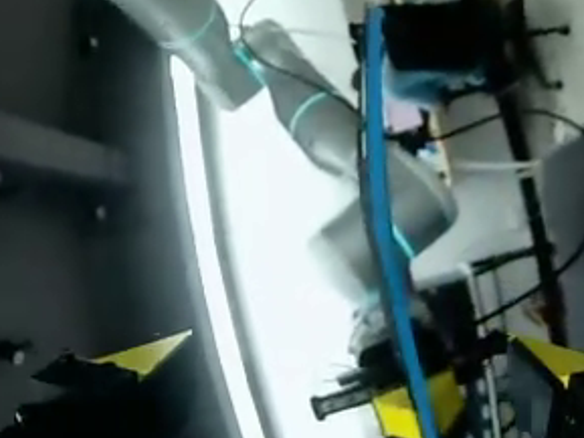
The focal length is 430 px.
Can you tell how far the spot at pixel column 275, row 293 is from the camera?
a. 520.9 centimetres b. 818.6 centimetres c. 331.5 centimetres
c. 331.5 centimetres
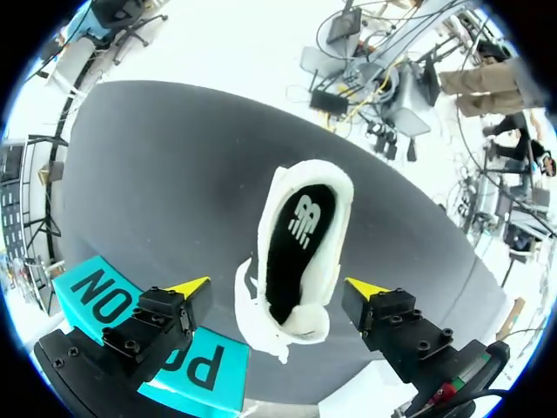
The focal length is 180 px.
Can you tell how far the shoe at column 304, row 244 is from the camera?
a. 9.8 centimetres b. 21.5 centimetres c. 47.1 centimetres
b. 21.5 centimetres
